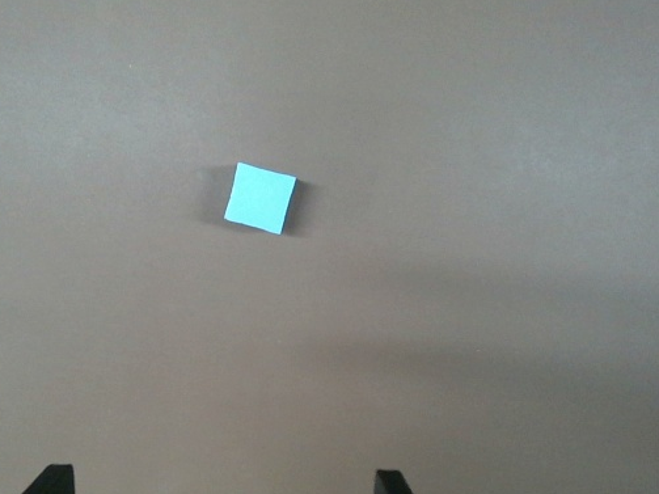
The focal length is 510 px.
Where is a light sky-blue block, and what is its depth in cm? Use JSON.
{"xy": [260, 198], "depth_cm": 50.9}
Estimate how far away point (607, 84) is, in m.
0.527
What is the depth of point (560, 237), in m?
0.563
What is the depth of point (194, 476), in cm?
64.8
